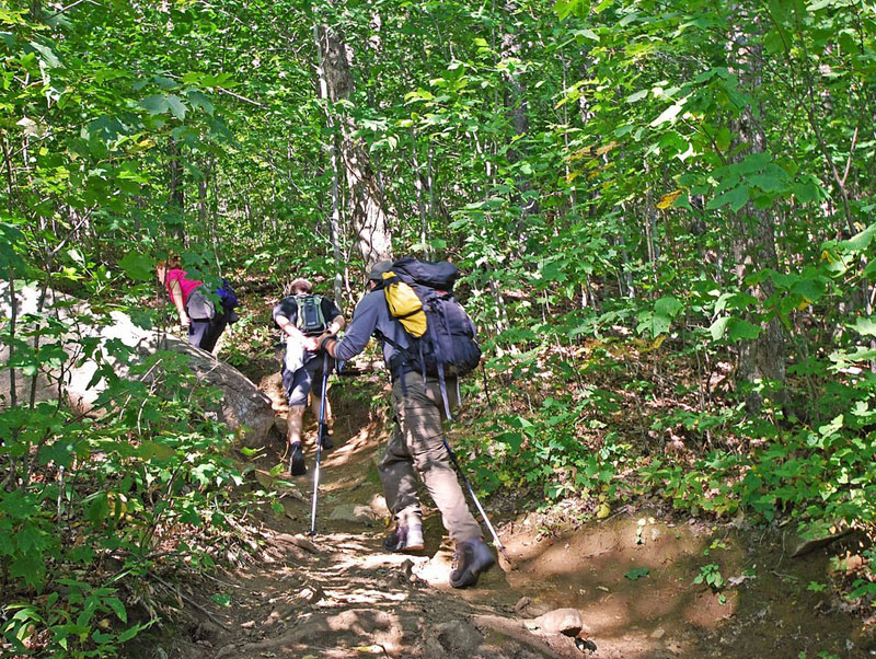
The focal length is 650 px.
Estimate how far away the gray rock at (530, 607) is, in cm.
457.4
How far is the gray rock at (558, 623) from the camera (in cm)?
408.6
